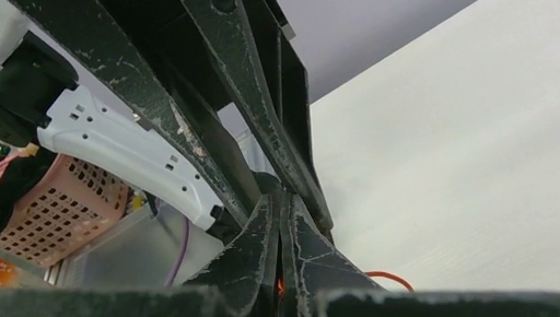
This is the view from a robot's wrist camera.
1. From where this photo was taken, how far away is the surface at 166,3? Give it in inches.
6.2 inches, roughly.
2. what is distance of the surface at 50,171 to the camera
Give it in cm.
Around 78.9 centimetres.
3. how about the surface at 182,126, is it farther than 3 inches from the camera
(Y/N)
Y
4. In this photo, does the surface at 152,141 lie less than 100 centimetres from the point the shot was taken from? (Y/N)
Y
